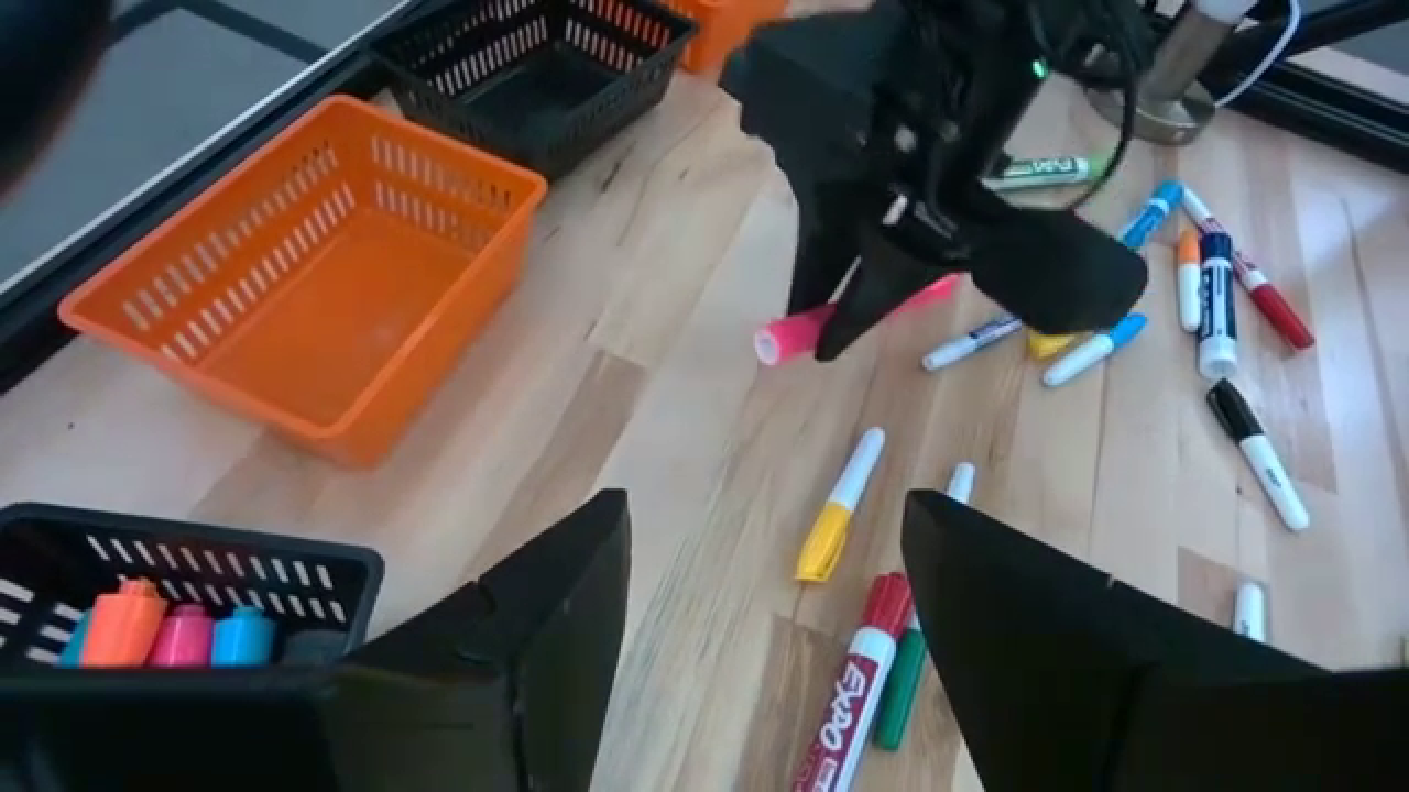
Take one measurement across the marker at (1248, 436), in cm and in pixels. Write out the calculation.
Actual size ≈ 8.4 cm
Opposite edges: (1215, 385), (1307, 527)
Size in the image = √((1307 − 1215)² + (527 − 385)²) = 169 px
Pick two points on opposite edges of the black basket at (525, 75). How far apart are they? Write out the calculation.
Actual size ≈ 15.4 cm
Opposite edges: (392, 89), (665, 89)
Size in the image = 665 − 392 = 273 px
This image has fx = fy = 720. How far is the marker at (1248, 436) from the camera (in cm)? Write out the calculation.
Distance from the camera = focal length × actual size ÷ size in the image = 720 × 8.4 ÷ 169 = 35.8 cm
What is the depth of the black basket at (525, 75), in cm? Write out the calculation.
Distance from the camera = focal length × actual size ÷ size in the image = 720 × 15.4 ÷ 273 = 40.6 cm
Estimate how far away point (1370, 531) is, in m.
0.366
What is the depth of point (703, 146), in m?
0.441
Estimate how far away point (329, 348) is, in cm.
31.8
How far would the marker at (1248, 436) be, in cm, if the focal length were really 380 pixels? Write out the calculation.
Distance from the camera = focal length × actual size ÷ size in the image = 380 × 8.4 ÷ 169 = 18.9 cm
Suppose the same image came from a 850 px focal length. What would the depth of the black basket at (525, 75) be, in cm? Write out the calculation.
Distance from the camera = focal length × actual size ÷ size in the image = 850 × 15.4 ÷ 273 = 47.9 cm
